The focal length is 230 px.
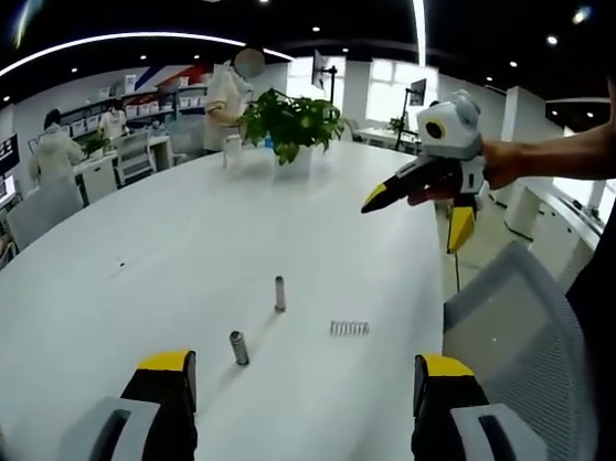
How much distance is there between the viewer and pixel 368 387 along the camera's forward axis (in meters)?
0.217

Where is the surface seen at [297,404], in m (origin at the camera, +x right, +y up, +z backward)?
(-0.012, -0.184, -0.199)

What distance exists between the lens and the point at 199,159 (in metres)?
1.156

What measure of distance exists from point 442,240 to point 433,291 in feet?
6.831

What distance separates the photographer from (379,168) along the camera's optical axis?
1.120 metres

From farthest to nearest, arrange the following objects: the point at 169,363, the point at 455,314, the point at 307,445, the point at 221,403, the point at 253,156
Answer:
1. the point at 253,156
2. the point at 455,314
3. the point at 221,403
4. the point at 307,445
5. the point at 169,363

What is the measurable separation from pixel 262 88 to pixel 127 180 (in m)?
4.803

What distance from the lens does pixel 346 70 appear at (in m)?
4.786

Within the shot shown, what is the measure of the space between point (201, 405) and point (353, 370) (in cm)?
18.4

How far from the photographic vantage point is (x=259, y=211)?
23.46 inches

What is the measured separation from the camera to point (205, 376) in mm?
215

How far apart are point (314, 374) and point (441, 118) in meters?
0.331

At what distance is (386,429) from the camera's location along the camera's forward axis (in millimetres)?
168

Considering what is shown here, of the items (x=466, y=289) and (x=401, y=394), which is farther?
(x=466, y=289)

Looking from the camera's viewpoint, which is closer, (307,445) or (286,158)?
(307,445)

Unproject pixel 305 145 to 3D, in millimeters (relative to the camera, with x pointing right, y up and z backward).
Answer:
(-10, 301, -783)

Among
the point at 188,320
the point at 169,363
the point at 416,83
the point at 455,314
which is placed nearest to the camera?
the point at 169,363

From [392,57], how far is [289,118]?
5535 millimetres

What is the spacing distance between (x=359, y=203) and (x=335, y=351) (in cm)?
49.0

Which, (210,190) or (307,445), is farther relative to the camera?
(210,190)

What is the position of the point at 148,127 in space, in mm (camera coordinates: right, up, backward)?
(-3584, 2428, -4010)

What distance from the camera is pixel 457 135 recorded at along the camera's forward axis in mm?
210

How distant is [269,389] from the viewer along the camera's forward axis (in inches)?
8.34
